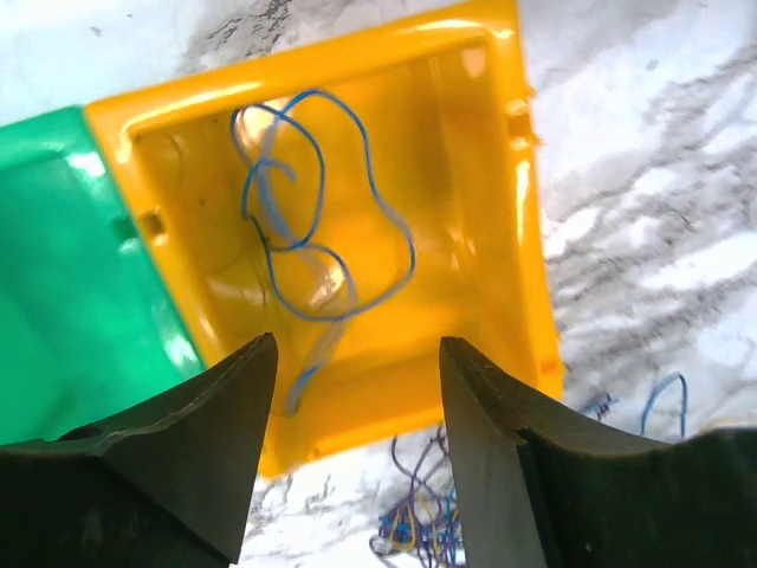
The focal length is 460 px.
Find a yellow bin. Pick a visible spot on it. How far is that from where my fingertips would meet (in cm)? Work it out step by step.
Where the fingertips would meet: at (361, 348), depth ≈ 14.9 cm
Yellow bin: at (438, 89), depth ≈ 19.5 cm
Forward = object depth - fingertip depth = 19.5 - 14.9 = 4.6 cm
Right of the fingertips ≈ 3.0 cm
Down from the fingertips ≈ -10.3 cm
Total distance = sqrt(forward^2 + right^2 + down^2) = sqrt(4.6^2 + 3.0^2 + (-10.3)^2) = 11.7 cm
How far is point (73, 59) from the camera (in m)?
0.186
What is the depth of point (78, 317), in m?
0.228
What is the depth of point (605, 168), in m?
0.222
